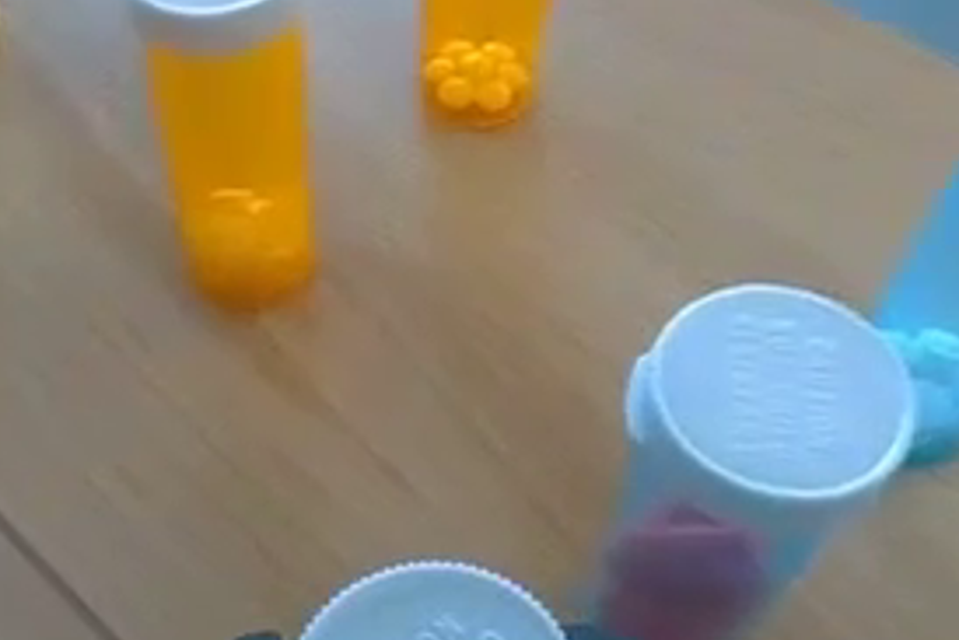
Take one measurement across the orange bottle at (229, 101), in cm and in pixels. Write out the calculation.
Actual size ≈ 2.2 cm
Opposite edges: (153, 102), (307, 100)
Size in pixels = sqrt((307 - 153)^2 + (102 - 100)^2) = 154 px
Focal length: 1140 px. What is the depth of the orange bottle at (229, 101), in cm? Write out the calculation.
Depth = focal length * actual size / size in pixels = 1140 * 2.2 / 154 = 16.3 cm
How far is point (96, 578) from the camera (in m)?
0.173
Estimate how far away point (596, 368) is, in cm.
18.8
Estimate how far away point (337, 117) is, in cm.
22.0
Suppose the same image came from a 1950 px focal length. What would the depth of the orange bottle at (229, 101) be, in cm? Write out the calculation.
Depth = focal length * actual size / size in pixels = 1950 * 2.2 / 154 = 27.9 cm
